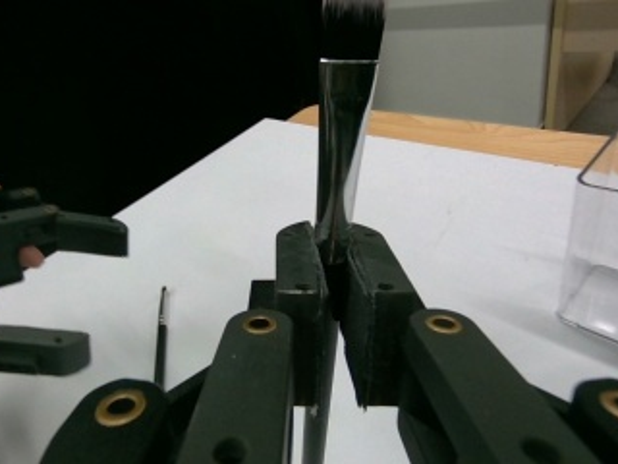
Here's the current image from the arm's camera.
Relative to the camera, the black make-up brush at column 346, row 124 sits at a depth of 8cm.
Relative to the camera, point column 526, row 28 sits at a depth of 127cm.
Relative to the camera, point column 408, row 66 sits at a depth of 159cm.
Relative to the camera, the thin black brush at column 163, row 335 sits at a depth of 33cm.
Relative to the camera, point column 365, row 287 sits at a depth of 8cm.
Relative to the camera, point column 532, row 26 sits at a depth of 126cm.
